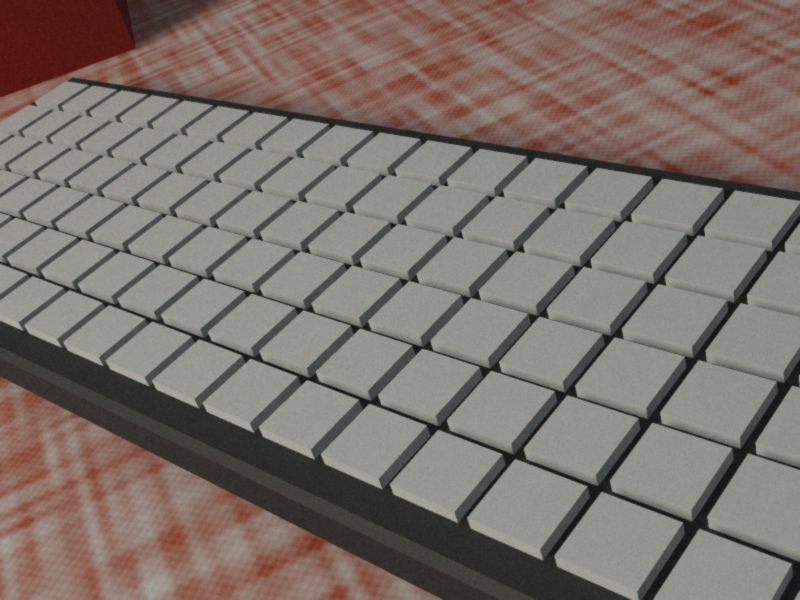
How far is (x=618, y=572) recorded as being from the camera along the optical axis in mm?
178

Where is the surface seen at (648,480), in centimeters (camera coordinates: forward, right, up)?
(19.2, 4.5, -3.2)

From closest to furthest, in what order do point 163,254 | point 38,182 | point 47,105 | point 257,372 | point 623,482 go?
1. point 623,482
2. point 257,372
3. point 163,254
4. point 38,182
5. point 47,105

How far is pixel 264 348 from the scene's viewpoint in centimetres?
25.4

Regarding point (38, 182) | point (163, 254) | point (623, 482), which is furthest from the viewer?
point (38, 182)

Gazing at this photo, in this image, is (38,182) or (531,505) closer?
(531,505)

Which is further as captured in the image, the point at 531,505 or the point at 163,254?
the point at 163,254

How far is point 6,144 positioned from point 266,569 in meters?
0.24

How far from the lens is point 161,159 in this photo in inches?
13.81

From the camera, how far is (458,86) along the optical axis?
1.231 ft

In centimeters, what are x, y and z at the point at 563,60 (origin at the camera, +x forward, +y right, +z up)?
(37.0, 5.6, 8.3)

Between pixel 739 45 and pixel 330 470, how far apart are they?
212 millimetres

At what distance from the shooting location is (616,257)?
246 mm

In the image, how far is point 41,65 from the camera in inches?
19.06

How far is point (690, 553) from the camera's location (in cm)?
17.8

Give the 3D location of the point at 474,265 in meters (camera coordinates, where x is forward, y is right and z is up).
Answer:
(0.258, 0.018, 0.008)

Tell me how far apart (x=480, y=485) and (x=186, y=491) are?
0.08 m

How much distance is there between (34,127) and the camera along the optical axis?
15.81 inches

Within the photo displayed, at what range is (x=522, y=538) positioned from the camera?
18.9 centimetres

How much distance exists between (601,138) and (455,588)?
0.559 feet

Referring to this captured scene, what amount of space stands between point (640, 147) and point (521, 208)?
0.06m

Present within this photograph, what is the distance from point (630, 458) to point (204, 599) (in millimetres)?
92

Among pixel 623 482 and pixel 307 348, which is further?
pixel 307 348
